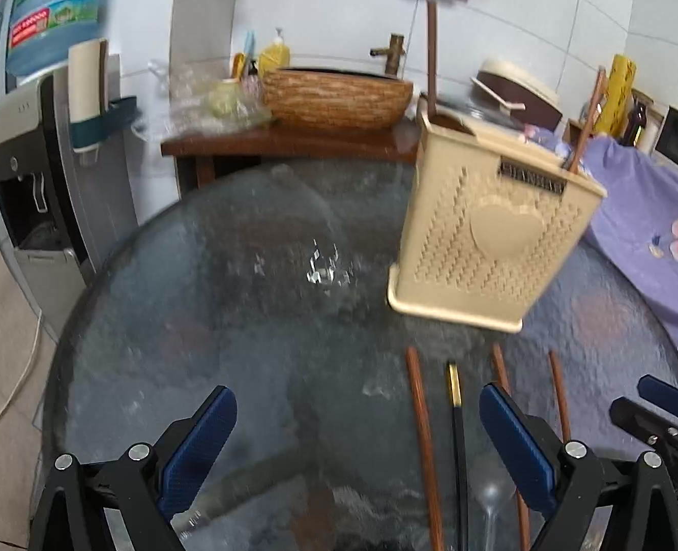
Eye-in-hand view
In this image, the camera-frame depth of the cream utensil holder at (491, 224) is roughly 19.6cm.
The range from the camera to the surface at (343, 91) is 56.9cm.
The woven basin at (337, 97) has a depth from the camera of 57.9cm.
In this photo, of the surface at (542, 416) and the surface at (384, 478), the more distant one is the surface at (542, 416).
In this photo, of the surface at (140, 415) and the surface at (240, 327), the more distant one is the surface at (240, 327).
